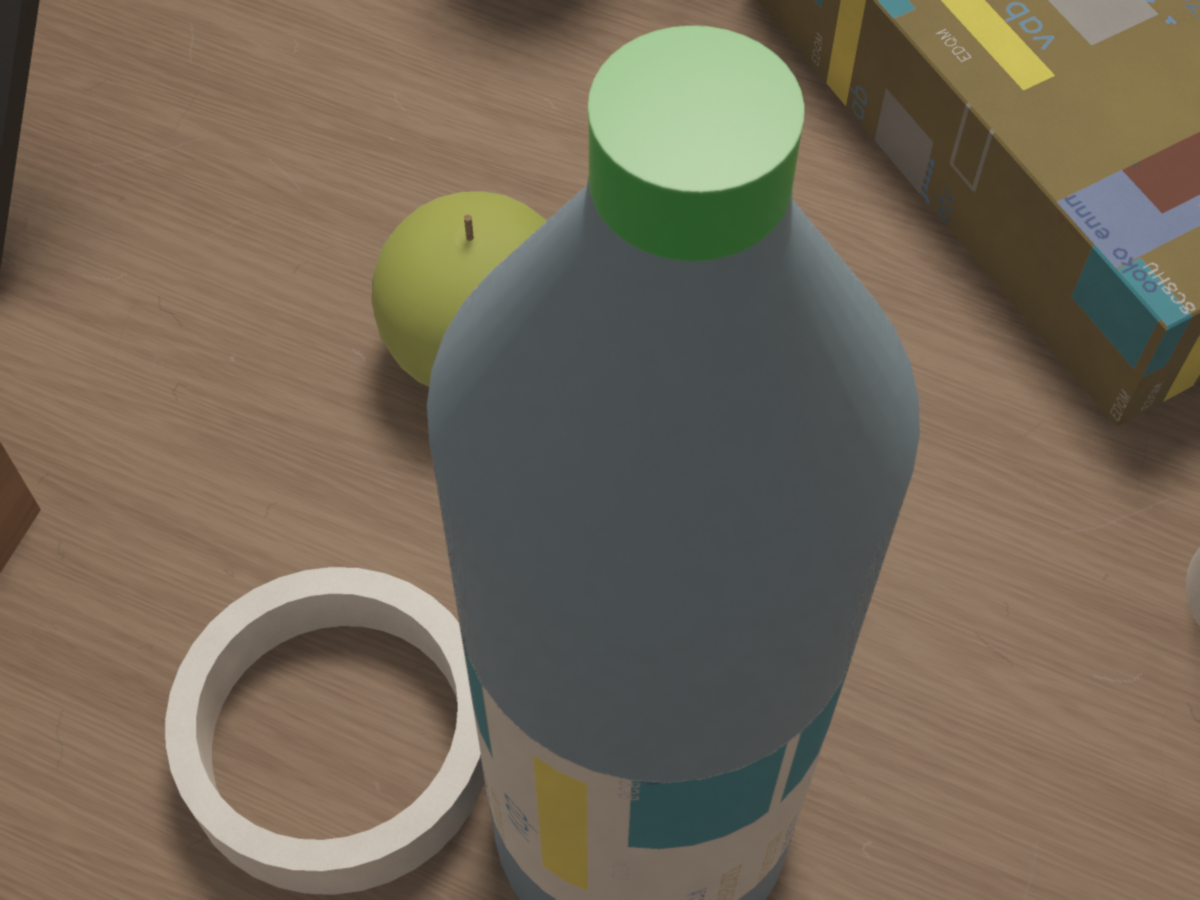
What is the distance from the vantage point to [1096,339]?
1.839 feet

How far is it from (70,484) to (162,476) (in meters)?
0.03

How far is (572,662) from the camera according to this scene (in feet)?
1.01

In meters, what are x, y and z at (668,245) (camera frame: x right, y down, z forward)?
(0.010, -0.029, 0.242)

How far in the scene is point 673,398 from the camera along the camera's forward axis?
26.1cm

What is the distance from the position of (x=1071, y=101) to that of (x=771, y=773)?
298 mm

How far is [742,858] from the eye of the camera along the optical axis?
1.371 ft

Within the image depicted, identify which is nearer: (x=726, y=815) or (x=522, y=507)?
(x=522, y=507)

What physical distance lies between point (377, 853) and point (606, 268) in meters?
0.27

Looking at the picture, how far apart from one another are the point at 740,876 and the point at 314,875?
0.408ft

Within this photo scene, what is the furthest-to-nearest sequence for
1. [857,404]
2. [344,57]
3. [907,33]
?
[344,57] → [907,33] → [857,404]

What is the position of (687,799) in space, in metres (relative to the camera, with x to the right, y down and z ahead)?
(0.019, 0.074, 0.362)

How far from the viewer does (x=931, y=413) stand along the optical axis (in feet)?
1.89

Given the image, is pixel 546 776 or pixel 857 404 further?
pixel 546 776

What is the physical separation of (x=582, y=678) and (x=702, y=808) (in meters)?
0.07

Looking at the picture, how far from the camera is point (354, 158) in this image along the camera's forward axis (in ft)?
2.07

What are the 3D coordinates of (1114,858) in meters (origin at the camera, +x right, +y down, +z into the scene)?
(0.151, 0.120, 0.501)

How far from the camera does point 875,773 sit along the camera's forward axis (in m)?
0.51

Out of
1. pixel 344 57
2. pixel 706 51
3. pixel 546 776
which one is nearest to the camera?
pixel 706 51

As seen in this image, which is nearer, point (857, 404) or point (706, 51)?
point (706, 51)

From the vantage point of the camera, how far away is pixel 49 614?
0.54 m

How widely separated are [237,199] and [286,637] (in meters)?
0.18

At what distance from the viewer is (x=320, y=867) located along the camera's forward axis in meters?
0.47
